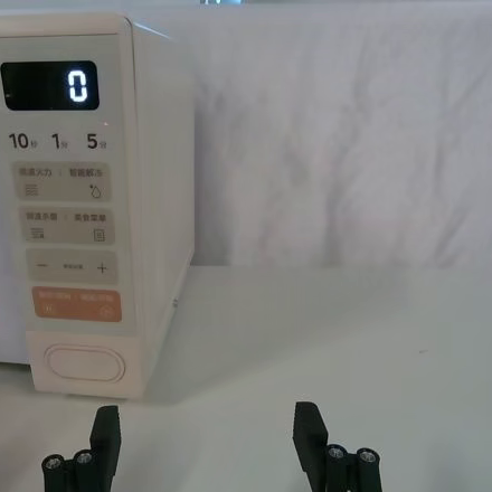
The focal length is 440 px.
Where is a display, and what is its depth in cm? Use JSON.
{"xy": [34, 84], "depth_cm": 22.9}
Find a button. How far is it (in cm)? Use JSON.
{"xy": [48, 265], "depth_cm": 27.3}
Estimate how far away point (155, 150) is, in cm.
29.4
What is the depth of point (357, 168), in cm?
57.2
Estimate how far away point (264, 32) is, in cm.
52.1
